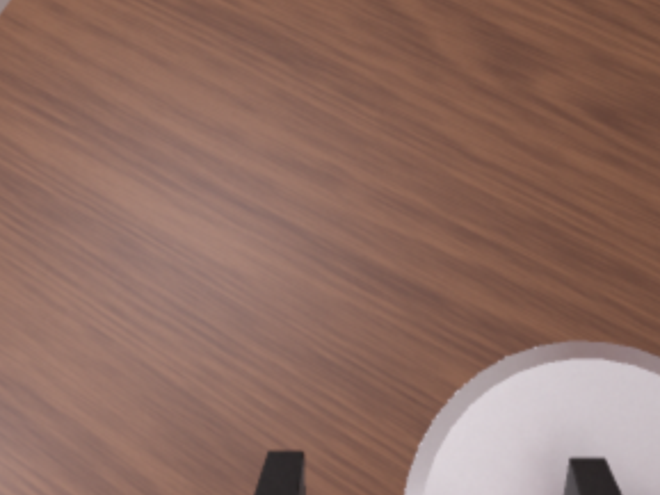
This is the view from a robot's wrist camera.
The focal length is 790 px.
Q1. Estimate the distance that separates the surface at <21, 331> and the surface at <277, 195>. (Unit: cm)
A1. 10.7 centimeters

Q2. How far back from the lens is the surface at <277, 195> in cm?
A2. 29.6 centimeters

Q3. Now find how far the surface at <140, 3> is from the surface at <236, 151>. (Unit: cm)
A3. 8.1 centimeters

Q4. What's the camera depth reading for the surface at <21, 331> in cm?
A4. 30.3 centimeters

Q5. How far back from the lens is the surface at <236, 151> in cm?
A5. 30.3 centimeters

